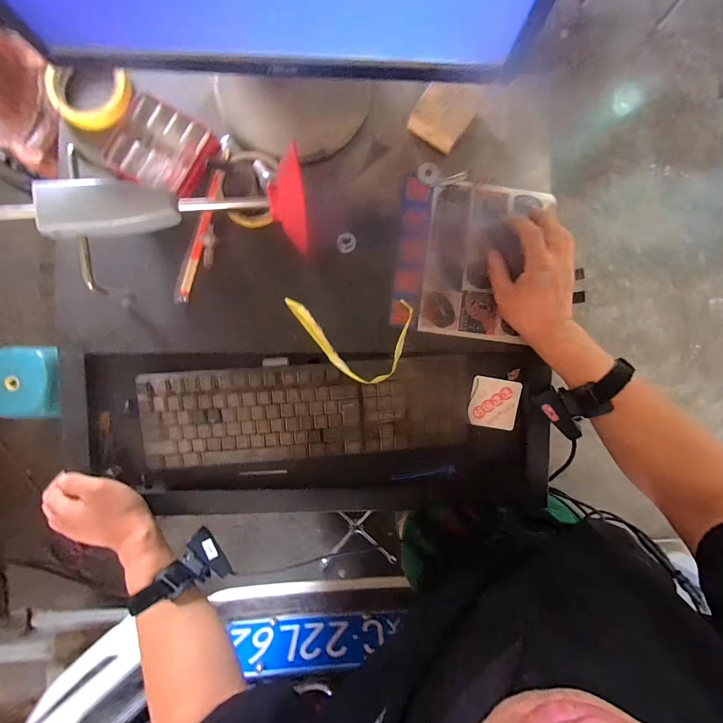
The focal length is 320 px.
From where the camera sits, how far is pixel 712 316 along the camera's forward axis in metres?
1.407

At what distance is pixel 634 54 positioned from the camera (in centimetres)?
143.3

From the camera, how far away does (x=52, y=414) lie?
1220mm

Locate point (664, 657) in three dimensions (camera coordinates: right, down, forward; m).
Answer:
(0.321, 0.314, 0.338)

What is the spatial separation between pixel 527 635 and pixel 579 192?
166.4cm

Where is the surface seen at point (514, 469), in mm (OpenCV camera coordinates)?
(222, 156, 463)

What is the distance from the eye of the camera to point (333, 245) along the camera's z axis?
0.419 meters

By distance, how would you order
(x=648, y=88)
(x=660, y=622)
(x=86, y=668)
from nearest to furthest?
1. (x=660, y=622)
2. (x=86, y=668)
3. (x=648, y=88)

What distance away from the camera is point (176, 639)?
0.345 meters

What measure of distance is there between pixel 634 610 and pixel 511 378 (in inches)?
11.58

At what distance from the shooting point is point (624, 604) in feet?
1.225

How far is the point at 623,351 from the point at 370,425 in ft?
4.616

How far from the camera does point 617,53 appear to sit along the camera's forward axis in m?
1.434

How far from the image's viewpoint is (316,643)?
2.243 feet

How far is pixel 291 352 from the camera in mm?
433

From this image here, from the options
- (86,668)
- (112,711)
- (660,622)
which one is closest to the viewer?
(660,622)

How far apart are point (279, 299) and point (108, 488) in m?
0.310

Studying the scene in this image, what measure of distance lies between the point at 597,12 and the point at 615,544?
6.882ft

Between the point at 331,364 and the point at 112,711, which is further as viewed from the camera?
the point at 112,711

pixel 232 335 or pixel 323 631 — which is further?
pixel 323 631

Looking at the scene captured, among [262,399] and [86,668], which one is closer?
[262,399]

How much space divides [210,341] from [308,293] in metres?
0.143

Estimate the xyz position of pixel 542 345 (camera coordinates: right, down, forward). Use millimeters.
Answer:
(220, -19, 387)
